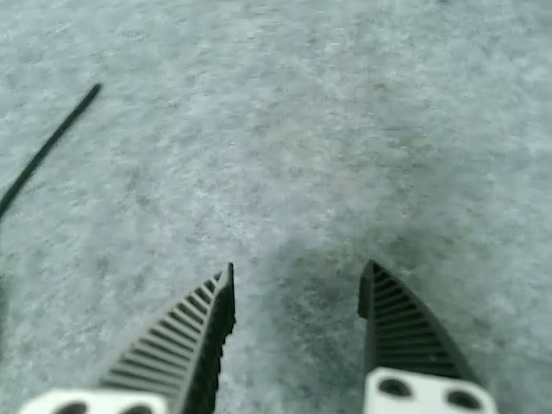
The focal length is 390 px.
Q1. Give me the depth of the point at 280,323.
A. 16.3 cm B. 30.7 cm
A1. A

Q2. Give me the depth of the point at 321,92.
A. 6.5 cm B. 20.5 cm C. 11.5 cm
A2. B

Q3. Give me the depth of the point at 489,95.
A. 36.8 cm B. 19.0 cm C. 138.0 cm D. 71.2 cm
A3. B

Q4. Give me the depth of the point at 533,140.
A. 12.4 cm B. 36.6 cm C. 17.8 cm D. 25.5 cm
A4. C

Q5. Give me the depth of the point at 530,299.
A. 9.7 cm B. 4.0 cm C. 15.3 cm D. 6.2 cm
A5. C

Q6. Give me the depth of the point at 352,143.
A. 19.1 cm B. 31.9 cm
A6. A

